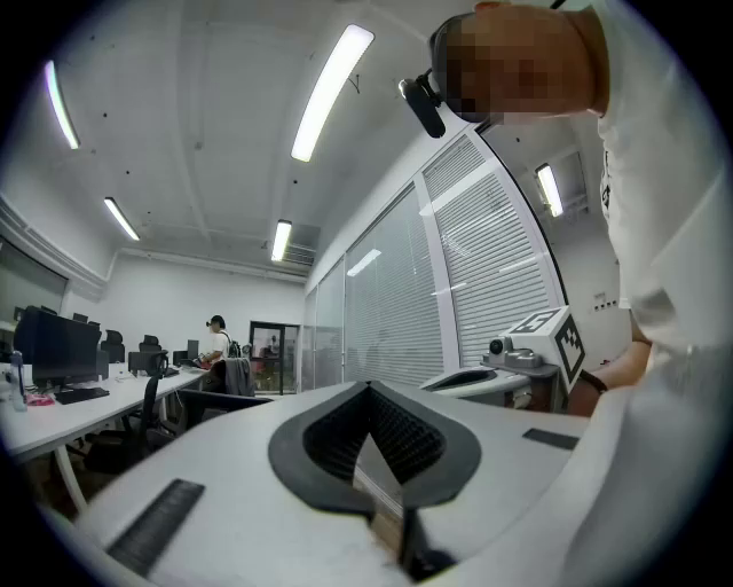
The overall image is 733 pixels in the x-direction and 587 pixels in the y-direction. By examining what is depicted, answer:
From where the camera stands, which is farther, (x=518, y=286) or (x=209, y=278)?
(x=209, y=278)

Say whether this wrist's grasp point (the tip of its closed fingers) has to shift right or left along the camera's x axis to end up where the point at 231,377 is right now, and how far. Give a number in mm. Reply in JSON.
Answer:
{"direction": "left", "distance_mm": 913}

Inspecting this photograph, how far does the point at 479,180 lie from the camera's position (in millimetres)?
737

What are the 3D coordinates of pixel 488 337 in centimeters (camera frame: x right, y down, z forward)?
(51.5, 19.0, 64.1)

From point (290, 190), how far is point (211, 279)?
289.3cm

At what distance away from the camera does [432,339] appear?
2.971 ft

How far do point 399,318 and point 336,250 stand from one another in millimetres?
1780

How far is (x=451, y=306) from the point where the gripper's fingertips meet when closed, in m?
0.82

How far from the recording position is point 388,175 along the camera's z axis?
1.54m

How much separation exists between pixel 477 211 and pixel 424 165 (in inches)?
25.70

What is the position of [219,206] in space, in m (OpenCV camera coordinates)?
(-2.880, -1.680, 2.537)

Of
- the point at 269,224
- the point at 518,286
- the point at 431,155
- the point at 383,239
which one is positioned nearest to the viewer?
the point at 518,286

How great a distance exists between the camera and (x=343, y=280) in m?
2.19

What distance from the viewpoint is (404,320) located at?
1.12 meters

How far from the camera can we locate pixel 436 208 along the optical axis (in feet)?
3.24

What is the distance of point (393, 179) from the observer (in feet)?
4.77

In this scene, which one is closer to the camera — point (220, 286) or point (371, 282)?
point (371, 282)

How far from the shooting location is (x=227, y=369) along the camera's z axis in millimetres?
898

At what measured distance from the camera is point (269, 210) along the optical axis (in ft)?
9.64

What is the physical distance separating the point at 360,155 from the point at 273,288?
11.986 ft

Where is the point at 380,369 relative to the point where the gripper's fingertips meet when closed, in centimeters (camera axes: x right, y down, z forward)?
(9.1, 53.2, 114.8)

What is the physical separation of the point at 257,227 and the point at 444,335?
13.497ft

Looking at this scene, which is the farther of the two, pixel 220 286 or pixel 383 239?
pixel 220 286

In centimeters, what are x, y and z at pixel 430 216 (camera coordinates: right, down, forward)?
(40.0, -49.8, 102.4)

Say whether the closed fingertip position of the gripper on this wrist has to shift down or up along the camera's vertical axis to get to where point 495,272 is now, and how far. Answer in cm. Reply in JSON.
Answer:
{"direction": "up", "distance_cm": 14.6}

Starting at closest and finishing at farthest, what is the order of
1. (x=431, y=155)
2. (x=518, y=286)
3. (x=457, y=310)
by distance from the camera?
(x=518, y=286)
(x=457, y=310)
(x=431, y=155)

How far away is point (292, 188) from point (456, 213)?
298.7 centimetres
